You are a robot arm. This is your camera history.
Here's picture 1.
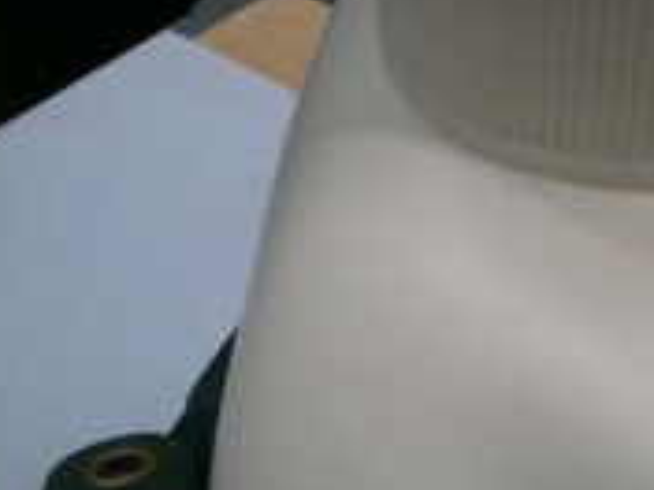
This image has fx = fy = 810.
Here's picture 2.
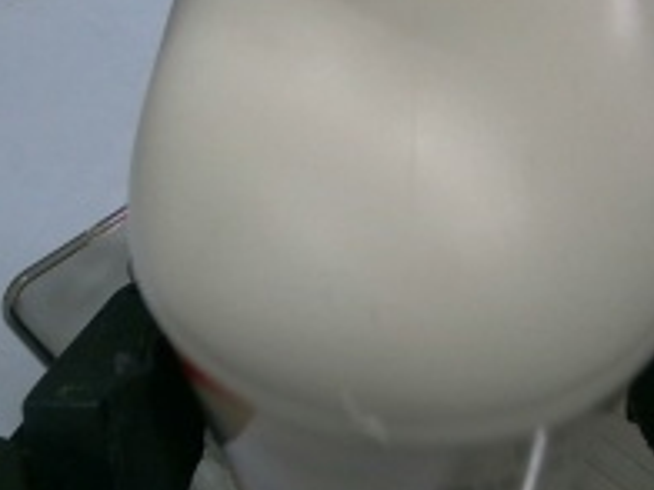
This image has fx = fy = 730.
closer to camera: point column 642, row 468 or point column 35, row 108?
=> point column 642, row 468
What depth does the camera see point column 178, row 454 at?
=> 0.082 m
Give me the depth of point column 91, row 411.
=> 0.068 m
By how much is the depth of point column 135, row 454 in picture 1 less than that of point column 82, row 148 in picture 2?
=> 0.243 m
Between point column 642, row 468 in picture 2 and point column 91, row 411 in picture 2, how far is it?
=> 0.200 m
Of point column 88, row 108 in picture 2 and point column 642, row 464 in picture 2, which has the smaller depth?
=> point column 642, row 464 in picture 2
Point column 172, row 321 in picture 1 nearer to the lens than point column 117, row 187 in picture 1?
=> yes
